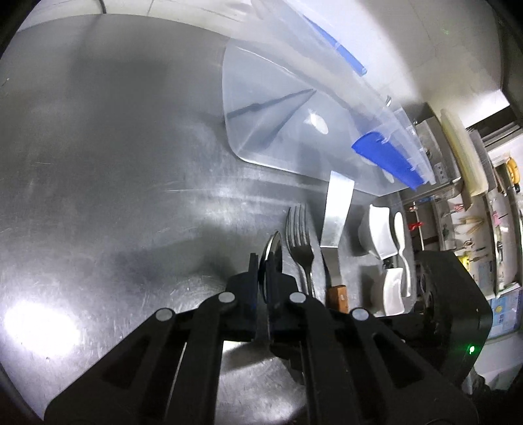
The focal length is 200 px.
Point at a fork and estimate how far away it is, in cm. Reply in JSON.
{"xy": [299, 242], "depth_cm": 21.2}
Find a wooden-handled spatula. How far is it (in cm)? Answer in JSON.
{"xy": [337, 222], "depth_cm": 24.7}
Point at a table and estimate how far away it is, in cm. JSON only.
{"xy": [98, 163], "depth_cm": 12.3}
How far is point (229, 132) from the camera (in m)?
0.212
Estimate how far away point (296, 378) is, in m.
0.159
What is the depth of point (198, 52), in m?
0.232
